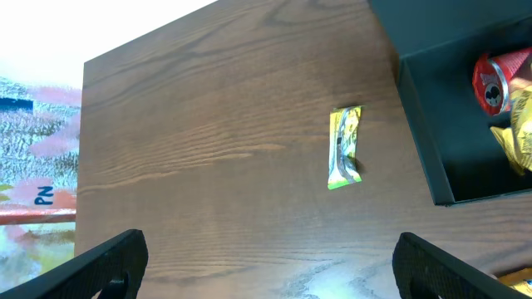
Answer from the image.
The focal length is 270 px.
Sliding the box @ (442, 32) over to the green packet would move it in the image in this vertical direction: down.
To line up with the green packet, the gripper should sidestep right.
In this picture, the box @ (442, 32) is positioned, with respect to the green packet, to the right.
